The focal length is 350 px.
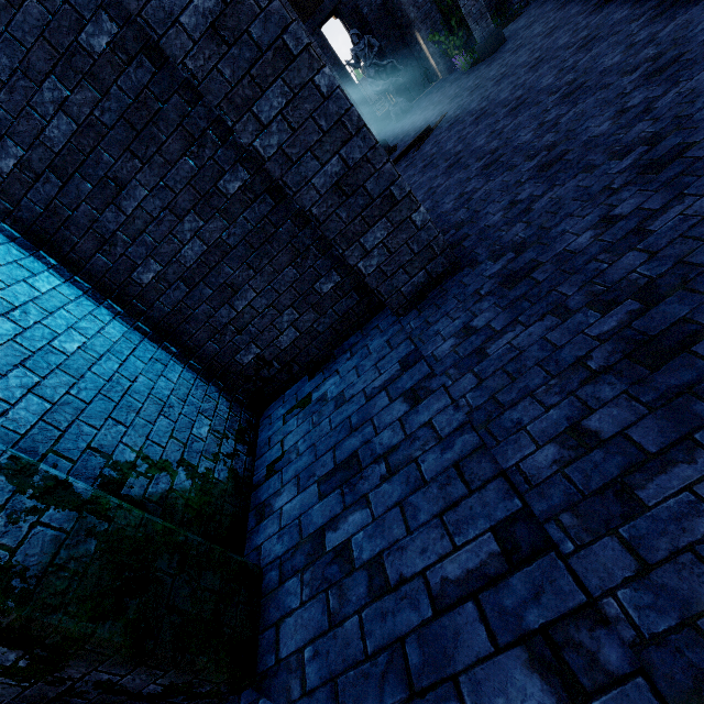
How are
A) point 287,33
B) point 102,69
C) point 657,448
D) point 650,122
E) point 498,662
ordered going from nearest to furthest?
point 498,662 < point 657,448 < point 287,33 < point 102,69 < point 650,122

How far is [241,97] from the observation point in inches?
124

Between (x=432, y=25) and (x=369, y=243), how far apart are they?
17.3 m

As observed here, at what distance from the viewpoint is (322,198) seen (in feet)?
11.9

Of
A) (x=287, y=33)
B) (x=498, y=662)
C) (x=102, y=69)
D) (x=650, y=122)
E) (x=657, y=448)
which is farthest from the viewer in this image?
(x=650, y=122)

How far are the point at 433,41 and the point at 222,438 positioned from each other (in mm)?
18997

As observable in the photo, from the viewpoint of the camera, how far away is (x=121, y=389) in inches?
139

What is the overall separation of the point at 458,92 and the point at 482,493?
1372 centimetres

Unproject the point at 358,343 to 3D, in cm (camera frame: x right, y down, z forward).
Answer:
(8, -11, 477)

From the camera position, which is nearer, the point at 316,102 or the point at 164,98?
the point at 316,102

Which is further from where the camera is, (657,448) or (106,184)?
(106,184)

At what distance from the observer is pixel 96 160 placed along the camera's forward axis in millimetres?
3594

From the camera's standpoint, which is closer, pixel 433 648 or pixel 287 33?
pixel 433 648

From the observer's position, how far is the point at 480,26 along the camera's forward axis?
11789 millimetres

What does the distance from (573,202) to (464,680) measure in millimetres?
3980

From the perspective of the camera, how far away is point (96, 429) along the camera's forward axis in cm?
304

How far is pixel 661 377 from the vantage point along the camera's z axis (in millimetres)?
1964

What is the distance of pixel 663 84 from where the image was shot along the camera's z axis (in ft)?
12.7

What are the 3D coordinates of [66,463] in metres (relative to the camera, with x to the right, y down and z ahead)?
(-2.16, 0.85, 2.67)

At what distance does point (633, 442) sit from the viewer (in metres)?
1.85

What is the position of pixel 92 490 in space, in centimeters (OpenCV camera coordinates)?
(-178, 95, 242)

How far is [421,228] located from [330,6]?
64.8ft

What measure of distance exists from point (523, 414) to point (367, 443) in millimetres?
1411
